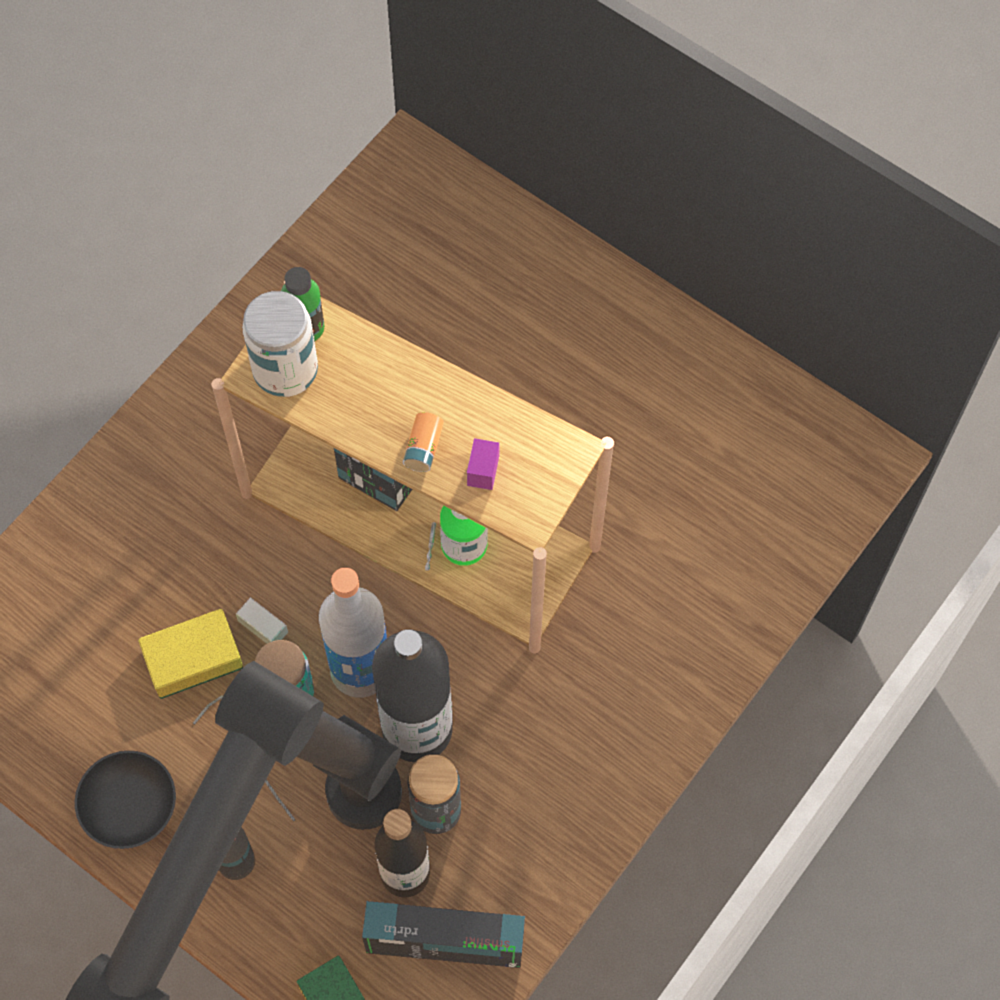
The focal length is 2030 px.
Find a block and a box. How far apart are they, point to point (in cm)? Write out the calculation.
Block: pixel (483, 464), depth ≈ 229.5 cm
Box: pixel (443, 934), depth ≈ 233.5 cm
Gap in the image plane ≈ 54.2 cm
Depth gap = 233.5 − 229.5 = 4.0 cm
Total distance = √(gap in the image plane² + depth gap²) = √(54.2² + 4.0²) = 54.3 cm
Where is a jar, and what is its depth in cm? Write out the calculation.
Location: (280, 344)
Edges: (247, 350), (313, 337)
Size in the image = √((313 − 247)² + (350 − 337)²) = 67 px
Actual size ≈ 7.5 cm
Depth = focal length × actual size ÷ size in the image = 2030 × 7.5 ÷ 67 = 227.2 cm
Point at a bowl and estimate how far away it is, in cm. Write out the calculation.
Location: (125, 799)
Edges: (88, 835), (160, 763)
Size in the image = √((160 − 88)² + (835 − 763)²) = 102 px
Actual size ≈ 12.1 cm
Depth = focal length × actual size ÷ size in the image = 2030 × 12.1 ÷ 102 = 240.8 cm
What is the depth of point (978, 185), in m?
3.70
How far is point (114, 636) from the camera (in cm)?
257.9
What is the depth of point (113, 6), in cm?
386.0
